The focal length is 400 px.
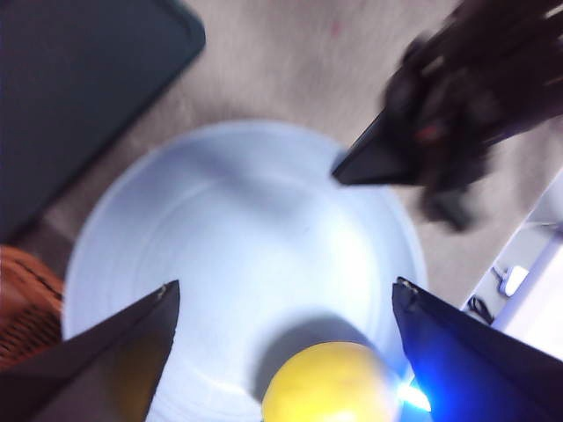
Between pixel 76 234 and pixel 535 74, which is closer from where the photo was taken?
pixel 535 74

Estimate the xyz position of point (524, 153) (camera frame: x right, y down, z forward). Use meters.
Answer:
(0.227, -0.056, 0.386)

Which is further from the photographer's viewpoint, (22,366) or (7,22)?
(7,22)

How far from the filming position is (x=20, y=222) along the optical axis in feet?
1.051

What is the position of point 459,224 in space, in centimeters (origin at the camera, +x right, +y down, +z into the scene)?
(8.3, 0.6, 19.4)

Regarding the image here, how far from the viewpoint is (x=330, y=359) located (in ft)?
0.879

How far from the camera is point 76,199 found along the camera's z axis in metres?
0.333

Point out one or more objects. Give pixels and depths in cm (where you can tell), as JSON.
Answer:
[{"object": "lemon", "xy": [325, 382]}, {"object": "plate", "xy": [238, 229], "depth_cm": 33.4}]

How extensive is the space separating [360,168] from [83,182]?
0.247 meters

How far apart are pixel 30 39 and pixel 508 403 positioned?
426 millimetres

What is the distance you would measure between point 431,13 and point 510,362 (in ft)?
1.327

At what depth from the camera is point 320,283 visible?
0.334 metres

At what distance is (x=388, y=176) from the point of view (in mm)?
198

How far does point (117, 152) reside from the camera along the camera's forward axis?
0.344 meters

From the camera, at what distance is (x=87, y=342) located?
8.9cm

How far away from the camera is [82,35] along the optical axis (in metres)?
0.354

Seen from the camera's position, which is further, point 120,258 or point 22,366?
point 120,258

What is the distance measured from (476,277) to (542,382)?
32.8 cm
